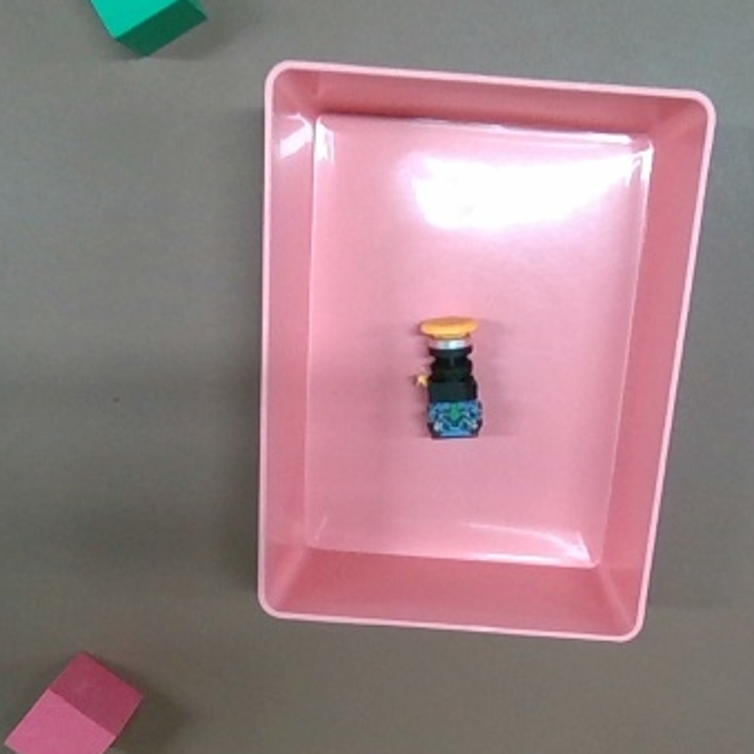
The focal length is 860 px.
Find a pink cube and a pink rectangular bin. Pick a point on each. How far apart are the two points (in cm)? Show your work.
Pink cube: at (83, 710), depth ~ 61.9 cm
Pink rectangular bin: at (528, 210), depth ~ 56.7 cm
Gap across the image ~ 46.7 cm
Depth gap = 61.9 - 56.7 = 5.2 cm
Straight-line distance = sqrt(gap across the image**2 + depth gap**2) = sqrt(46.7**2 + 5.2**2) = 47.0 cm
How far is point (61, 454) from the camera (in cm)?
62.1
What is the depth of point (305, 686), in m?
0.667
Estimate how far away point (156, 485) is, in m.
0.626
